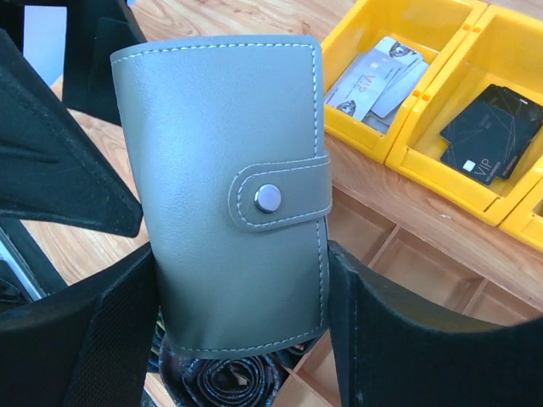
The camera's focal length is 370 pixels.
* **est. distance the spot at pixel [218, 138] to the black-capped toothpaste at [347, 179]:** Black-capped toothpaste not found
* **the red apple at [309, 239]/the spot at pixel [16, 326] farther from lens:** Not in the image
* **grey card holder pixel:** [226, 186]
